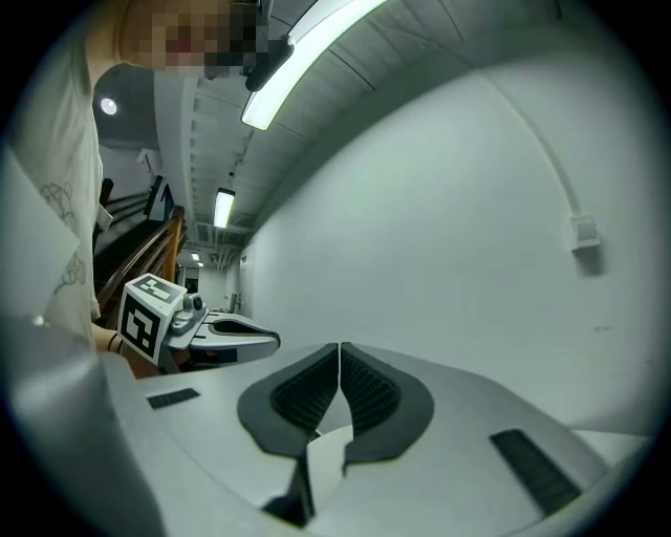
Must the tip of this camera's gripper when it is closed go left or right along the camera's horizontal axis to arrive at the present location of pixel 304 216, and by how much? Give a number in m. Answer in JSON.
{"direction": "left", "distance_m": 0.253}

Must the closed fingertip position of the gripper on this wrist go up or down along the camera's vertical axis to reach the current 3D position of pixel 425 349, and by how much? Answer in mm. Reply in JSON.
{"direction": "down", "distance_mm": 239}

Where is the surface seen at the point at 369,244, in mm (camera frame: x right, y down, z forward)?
(149, -103, 717)

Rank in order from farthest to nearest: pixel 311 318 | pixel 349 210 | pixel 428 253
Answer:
pixel 311 318 > pixel 349 210 > pixel 428 253

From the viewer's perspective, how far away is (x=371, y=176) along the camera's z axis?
73.2cm

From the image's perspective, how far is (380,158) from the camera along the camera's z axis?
695 millimetres

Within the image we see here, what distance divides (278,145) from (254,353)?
68.79 inches

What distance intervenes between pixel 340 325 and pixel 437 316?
50.3 centimetres

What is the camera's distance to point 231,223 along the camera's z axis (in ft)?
8.525

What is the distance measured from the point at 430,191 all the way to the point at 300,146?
4.516 feet

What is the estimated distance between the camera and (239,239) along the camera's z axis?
344.8cm

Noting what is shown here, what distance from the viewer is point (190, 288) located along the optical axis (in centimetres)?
486.5

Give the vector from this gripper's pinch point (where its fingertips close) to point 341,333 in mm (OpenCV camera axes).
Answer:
(29, 300, 708)

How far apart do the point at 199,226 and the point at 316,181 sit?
122.72 inches

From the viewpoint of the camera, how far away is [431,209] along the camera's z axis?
1.655ft

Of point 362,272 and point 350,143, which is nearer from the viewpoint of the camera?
point 362,272

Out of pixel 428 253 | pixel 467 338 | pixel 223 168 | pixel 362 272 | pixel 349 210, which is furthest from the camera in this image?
pixel 223 168

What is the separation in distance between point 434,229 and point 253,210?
280.7cm

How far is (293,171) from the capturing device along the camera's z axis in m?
1.534

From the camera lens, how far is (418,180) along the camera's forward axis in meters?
0.541

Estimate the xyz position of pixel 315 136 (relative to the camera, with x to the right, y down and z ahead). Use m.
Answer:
(-0.201, -1.180, 1.194)

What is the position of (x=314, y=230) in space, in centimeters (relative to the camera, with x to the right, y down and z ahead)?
(-16.3, -26.0, 109.1)

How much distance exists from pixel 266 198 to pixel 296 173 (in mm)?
964

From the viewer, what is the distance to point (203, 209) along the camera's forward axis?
2.234 metres

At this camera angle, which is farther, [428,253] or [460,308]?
[428,253]

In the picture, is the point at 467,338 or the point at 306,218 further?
the point at 306,218

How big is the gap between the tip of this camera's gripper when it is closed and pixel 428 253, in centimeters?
52.7
